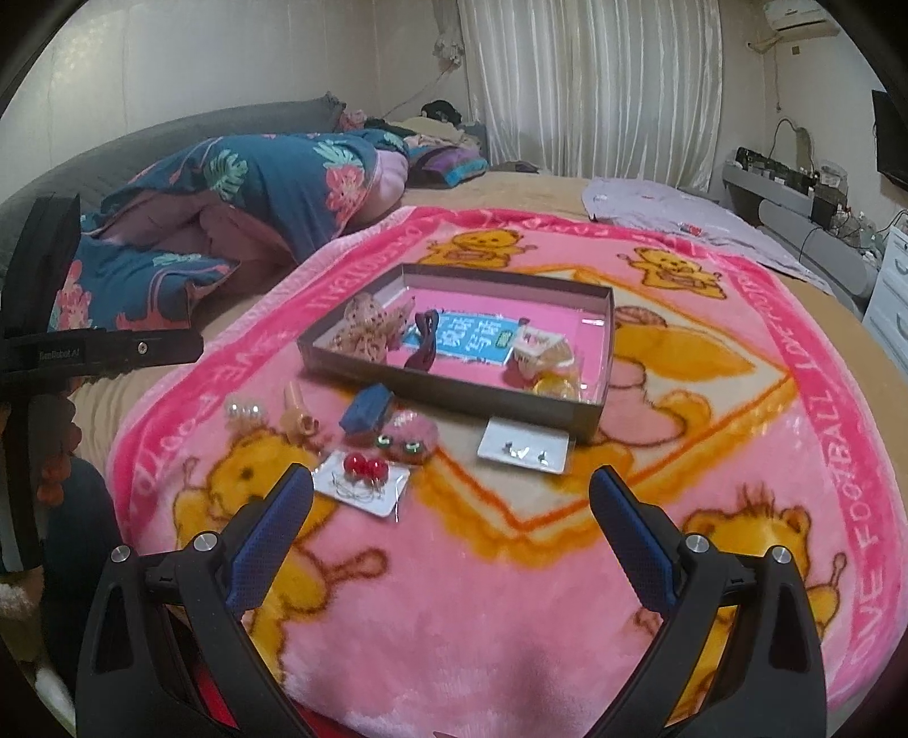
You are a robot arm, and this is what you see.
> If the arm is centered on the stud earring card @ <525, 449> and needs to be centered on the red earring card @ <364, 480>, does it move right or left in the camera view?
left
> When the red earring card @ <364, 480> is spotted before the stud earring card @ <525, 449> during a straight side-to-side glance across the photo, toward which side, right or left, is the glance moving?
right
